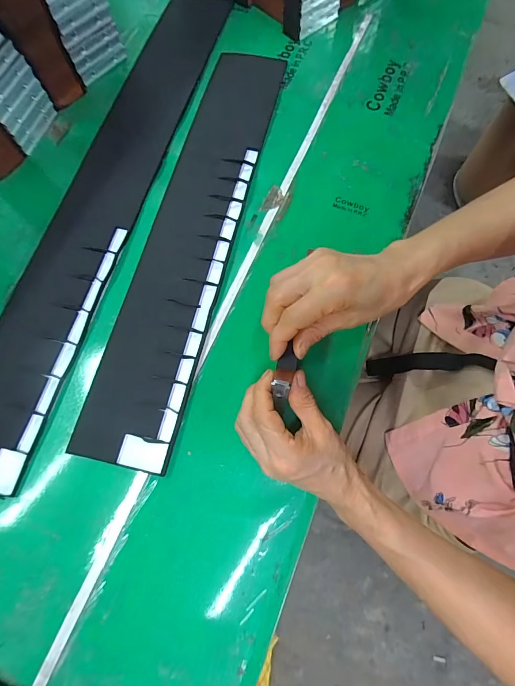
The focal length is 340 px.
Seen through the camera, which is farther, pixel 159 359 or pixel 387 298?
pixel 159 359

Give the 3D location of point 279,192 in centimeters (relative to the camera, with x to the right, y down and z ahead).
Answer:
(2.6, -18.2, 41.8)

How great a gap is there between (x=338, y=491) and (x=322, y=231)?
28.2 cm

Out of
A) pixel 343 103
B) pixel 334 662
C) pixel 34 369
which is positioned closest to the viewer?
pixel 34 369

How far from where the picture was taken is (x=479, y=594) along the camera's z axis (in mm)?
241

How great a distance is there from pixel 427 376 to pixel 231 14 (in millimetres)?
611

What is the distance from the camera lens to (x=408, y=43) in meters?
0.51

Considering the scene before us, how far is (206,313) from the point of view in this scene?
0.36 metres

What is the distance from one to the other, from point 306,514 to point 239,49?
2.041ft

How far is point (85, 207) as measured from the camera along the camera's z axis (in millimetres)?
409

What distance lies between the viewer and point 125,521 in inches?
11.90

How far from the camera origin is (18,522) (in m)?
0.31

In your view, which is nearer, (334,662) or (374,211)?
(374,211)

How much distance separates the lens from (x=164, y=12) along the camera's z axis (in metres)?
0.55

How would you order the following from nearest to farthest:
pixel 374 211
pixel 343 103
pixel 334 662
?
pixel 374 211 < pixel 343 103 < pixel 334 662

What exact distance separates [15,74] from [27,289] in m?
0.26

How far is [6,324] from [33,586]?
0.839 ft

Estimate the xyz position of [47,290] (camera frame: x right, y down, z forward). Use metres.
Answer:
(-0.234, -0.059, 0.384)

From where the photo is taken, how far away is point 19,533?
1.007ft

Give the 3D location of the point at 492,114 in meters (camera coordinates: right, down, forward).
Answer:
(0.948, -0.922, 1.393)

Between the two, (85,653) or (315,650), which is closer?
(85,653)

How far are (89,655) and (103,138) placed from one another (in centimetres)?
54.1

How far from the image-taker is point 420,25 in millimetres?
526
